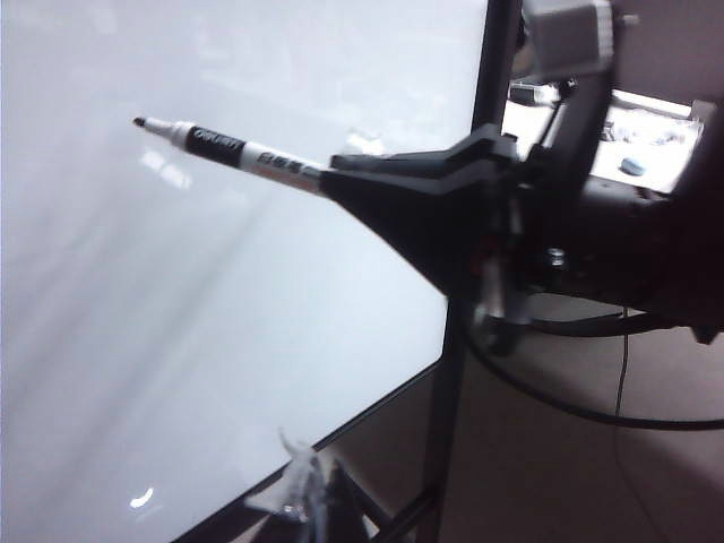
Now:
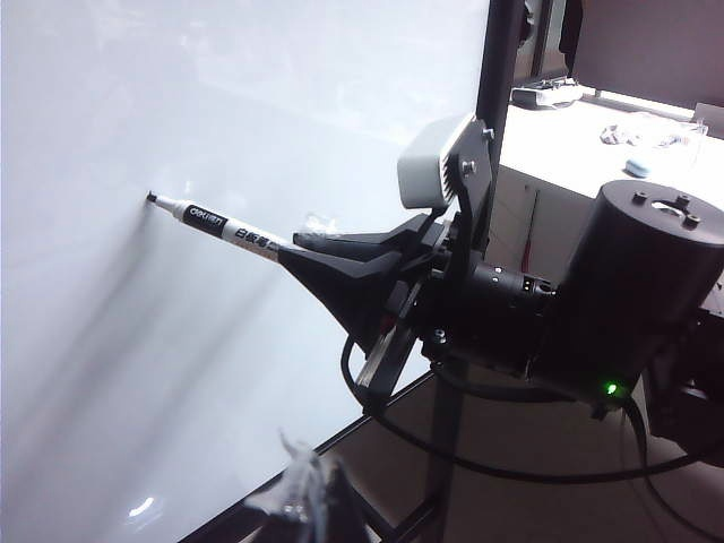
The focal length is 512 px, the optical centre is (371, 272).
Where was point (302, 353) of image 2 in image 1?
[301, 352]
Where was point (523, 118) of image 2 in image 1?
[520, 112]
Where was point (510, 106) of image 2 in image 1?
[508, 102]
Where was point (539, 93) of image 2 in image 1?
[536, 90]
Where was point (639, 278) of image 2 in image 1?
moved
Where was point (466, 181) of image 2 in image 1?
moved
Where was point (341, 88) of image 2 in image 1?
[339, 96]
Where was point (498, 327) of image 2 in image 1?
moved
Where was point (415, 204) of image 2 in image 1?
moved
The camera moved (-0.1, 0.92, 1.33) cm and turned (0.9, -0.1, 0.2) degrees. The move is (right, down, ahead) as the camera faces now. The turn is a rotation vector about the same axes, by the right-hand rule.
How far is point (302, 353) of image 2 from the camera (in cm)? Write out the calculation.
Same point in image 1: (301, 352)
Lens distortion: small
Corrected for the turn = (301, 352) rotated by (-0.9, 0.1, -0.2) degrees = (302, 360)
Shift in y = 360 - 353 = 7 px, too small to triangulate
Estimated depth ~ 50.6 cm
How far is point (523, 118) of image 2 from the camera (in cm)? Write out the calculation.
Same point in image 1: (520, 112)
Lens distortion: small
Corrected for the turn = (520, 112) rotated by (-0.9, 0.1, -0.2) degrees = (520, 120)
Shift in x = 520 - 523 = -3 px, too small to triangulate
Estimated depth ~ 146.7 cm
